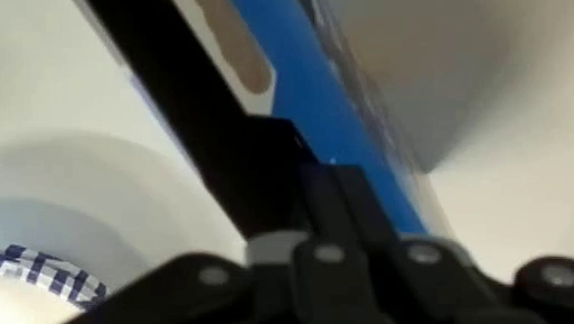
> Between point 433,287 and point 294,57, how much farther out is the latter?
Roughly 0.052 m
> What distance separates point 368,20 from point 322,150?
Roughly 0.161 m
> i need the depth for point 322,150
Roughly 0.181 m
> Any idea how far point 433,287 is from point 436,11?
Roughly 0.221 m
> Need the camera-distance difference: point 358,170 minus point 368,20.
Roughly -0.164 m
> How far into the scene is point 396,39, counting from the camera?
Roughly 0.334 m
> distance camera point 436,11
Roughly 0.328 m
